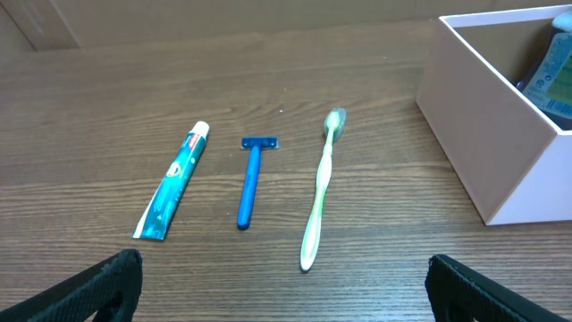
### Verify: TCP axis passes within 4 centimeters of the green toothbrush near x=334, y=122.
No.

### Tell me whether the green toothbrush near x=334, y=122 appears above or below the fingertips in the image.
Above.

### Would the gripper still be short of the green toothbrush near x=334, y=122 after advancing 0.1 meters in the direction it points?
Yes.

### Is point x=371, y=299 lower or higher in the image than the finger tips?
Lower.

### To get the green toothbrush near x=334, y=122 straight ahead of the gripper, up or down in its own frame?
Down.

